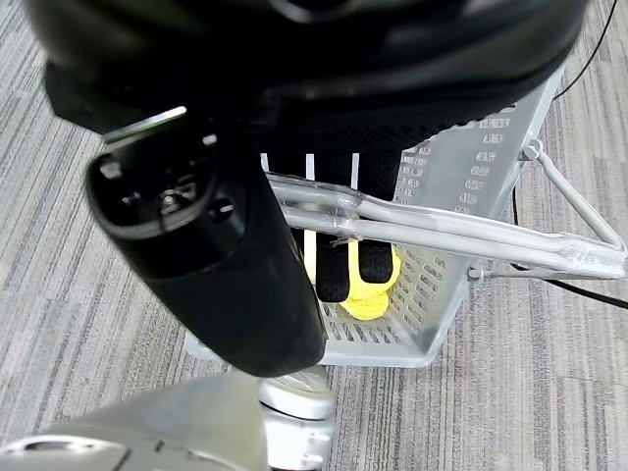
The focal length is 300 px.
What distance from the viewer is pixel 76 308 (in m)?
0.620

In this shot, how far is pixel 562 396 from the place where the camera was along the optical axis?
0.620 m

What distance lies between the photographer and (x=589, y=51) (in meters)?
0.913

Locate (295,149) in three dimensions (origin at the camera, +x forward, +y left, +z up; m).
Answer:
(0.065, 0.004, 0.021)

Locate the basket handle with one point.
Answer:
(442, 230)

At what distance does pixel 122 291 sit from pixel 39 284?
18.1cm

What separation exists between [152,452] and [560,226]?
0.920 m

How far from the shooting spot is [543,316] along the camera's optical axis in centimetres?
67.0

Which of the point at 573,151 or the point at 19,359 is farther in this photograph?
the point at 573,151

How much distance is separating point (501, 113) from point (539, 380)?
0.633 metres

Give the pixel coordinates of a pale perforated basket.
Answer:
(460, 196)

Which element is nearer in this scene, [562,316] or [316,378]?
[316,378]

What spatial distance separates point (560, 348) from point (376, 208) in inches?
31.55

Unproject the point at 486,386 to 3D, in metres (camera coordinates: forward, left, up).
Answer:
(0.620, -0.365, -0.299)

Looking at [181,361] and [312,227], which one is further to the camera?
[181,361]

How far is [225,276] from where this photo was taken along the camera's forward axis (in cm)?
6.0

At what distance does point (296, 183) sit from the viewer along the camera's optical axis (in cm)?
9.8

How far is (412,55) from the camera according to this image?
0.044 metres

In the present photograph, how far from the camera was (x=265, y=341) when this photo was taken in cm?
7.9
